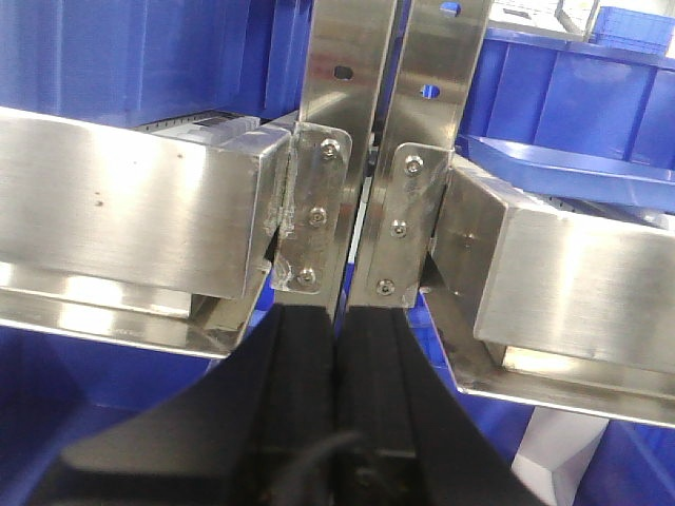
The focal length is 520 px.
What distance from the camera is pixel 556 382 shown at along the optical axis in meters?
0.280

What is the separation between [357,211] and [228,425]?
305 millimetres

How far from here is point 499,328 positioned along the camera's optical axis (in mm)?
243

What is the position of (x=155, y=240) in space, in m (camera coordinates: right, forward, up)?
(-0.073, 0.226, -0.005)

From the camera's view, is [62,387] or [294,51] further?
[62,387]

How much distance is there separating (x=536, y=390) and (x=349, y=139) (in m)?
0.187

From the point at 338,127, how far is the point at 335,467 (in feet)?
0.943

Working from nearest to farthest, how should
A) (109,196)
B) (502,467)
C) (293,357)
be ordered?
(502,467)
(293,357)
(109,196)

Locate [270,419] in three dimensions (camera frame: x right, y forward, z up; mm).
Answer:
(-8, 76, -28)

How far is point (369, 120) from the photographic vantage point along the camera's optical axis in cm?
34.5

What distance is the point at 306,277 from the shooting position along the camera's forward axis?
37.3 cm

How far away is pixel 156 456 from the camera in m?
0.059

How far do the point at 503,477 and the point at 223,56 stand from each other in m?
0.562

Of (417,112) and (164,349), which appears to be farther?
(417,112)

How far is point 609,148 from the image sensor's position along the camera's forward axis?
730mm

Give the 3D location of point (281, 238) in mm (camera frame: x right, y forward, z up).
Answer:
(-31, 366, -6)

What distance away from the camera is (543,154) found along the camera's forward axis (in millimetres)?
543

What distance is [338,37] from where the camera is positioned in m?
0.331

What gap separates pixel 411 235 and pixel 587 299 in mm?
144

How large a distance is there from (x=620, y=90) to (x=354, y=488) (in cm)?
77.5

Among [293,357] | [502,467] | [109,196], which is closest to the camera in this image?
[502,467]

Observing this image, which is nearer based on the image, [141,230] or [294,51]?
[141,230]

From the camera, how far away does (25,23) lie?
26.7cm
